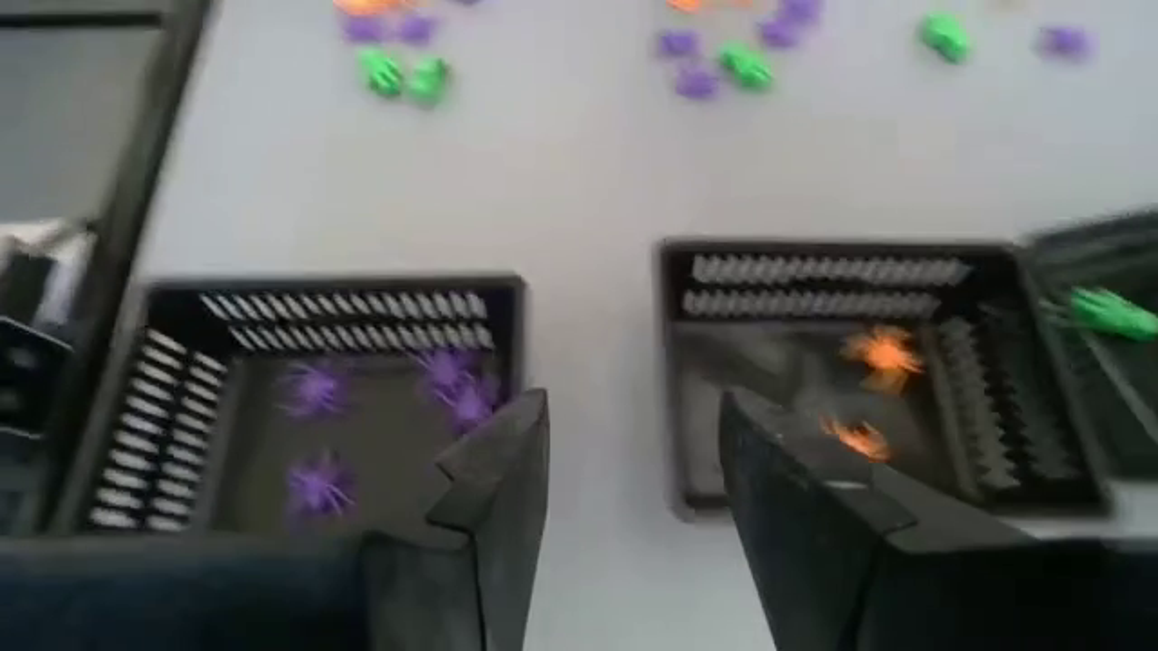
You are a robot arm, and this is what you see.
If paint floods the photo upward from the bottom, does the purple spider located at (319, 480) stay clear of it longer than the orange spider located at (878, 349)? -> no
Told to pick the object farther left in the photo, which should the robot choose: the purple spider located at (319, 480) or the orange spider located at (878, 349)? -> the purple spider
Which side should I shove the purple spider located at (319, 480) from, left or right, so it slides out of the frame across the more distant side edge? -> left
Suppose a toy car drives from the orange spider located at (878, 349) straight to the photo's right side. Does it have to cross the middle of the photo? -> no
Looking from the bottom of the picture upward, is the orange spider located at (878, 349) seen later than the purple spider located at (319, 480)? -> yes
